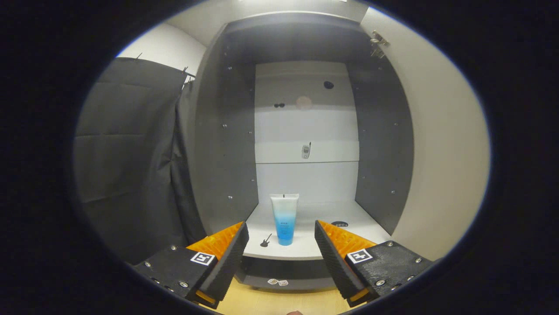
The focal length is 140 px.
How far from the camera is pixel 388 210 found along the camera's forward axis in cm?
23.7

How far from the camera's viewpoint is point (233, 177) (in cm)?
29.7

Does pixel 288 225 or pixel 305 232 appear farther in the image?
pixel 305 232

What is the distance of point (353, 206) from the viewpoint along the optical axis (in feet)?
1.317

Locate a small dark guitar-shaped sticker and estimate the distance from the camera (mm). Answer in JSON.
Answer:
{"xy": [266, 241], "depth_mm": 265}

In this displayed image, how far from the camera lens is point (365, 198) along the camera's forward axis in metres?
0.366

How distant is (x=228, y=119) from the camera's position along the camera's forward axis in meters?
0.270

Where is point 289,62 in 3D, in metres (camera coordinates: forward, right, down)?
(0.426, 0.024, -0.453)

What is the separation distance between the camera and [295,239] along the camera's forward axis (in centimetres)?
27.1

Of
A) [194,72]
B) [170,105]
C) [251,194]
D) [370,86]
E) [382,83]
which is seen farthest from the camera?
[194,72]

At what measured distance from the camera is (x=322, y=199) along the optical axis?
1.511ft

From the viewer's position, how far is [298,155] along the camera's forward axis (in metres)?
0.449

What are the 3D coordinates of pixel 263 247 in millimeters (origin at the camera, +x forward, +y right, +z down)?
(242, -41, 197)

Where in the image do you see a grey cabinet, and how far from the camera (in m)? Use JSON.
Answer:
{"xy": [218, 144], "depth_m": 0.238}

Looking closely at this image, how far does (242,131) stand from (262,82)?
0.264 meters

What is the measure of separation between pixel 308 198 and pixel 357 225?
204 millimetres

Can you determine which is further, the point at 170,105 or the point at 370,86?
the point at 170,105

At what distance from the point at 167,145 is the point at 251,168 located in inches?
28.70

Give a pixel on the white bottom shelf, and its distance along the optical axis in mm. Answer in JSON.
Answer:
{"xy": [314, 250], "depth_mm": 228}

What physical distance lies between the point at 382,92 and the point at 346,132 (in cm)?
21.4
